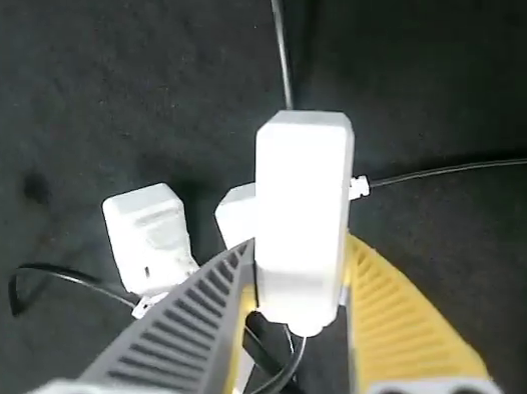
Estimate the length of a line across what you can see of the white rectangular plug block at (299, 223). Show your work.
True size ≈ 2.4 cm
Edge pixels: (256, 223), (347, 224)
Size in pixels = √((347 - 256)² + (224 - 223)²) = 91 px
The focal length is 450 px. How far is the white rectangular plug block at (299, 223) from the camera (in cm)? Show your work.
Depth = focal length · true size / size in pixels = 450 · 2.4 / 91 = 11.9 cm
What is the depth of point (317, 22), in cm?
18.6
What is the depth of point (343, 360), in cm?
21.8
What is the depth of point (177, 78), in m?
0.20
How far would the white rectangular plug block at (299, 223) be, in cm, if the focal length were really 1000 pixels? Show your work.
Depth = focal length · true size / size in pixels = 1000 · 2.4 / 91 = 26.4 cm
